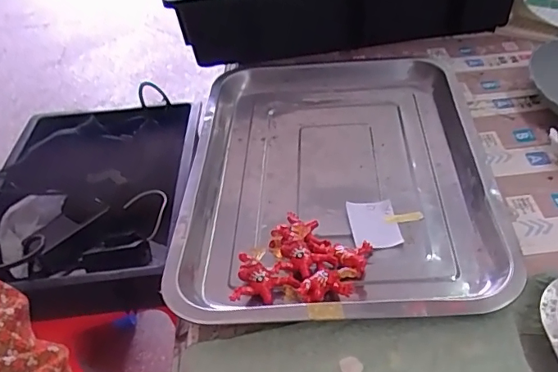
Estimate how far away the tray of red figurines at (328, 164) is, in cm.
46.4
